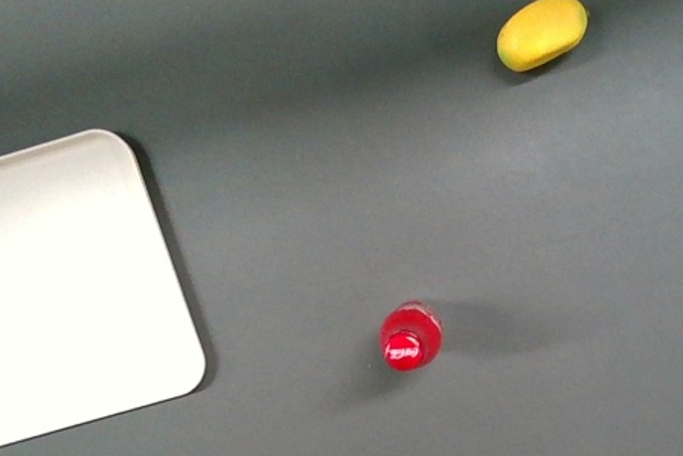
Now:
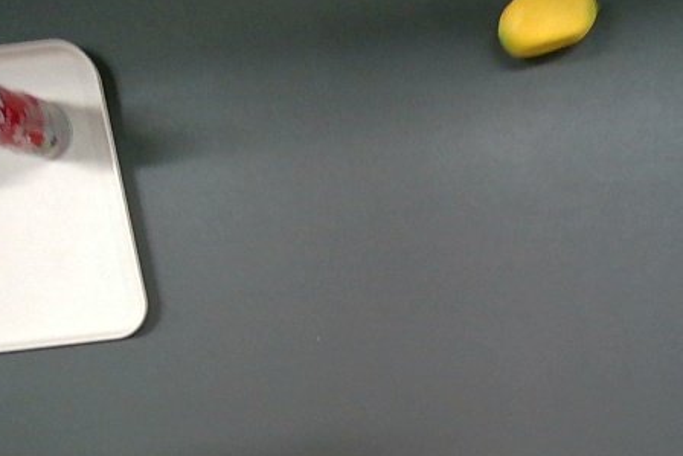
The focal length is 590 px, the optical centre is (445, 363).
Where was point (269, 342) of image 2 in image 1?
[323, 376]
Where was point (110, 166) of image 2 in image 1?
[155, 235]
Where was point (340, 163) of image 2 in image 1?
[367, 198]
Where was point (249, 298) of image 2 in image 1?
[299, 337]
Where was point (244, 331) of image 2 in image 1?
[299, 369]
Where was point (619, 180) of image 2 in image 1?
[632, 170]
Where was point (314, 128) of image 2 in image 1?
[338, 169]
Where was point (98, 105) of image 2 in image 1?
[135, 180]
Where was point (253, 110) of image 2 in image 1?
[279, 161]
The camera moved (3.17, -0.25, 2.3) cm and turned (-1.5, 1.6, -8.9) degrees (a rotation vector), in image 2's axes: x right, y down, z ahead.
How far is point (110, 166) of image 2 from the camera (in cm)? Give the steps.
Same point in image 1: (155, 235)
Lens distortion: small
With the camera's turn undone = (155, 235) rotated by (1.5, -1.6, 8.9) degrees = (157, 171)
Disparity in x = 157 - 110 = 47 px
Pixels from centre = 157 - 445 = -288 px
Depth = (focal length × move right - pixels from centre × move ahead) / disparity = (590 × 3.17 - (-288) × 2.3) / 47 = (1870.3 - (-662.4)) / 47 = 2532.7 / 47 = 53.9 cm
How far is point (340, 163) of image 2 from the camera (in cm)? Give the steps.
Same point in image 1: (367, 198)
Lens distortion: small
With the camera's turn undone = (367, 198) rotated by (1.5, -1.6, 8.9) degrees = (378, 169)
Disparity in x = 378 - 340 = 38 px
Pixels from centre = 378 - 445 = -67 px
Depth = (focal length × move right - pixels from centre × move ahead) / disparity = (590 × 3.17 - (-67) × 2.3) / 38 = (1870.3 - (-154.1)) / 38 = 2024.4 / 38 = 53.3 cm
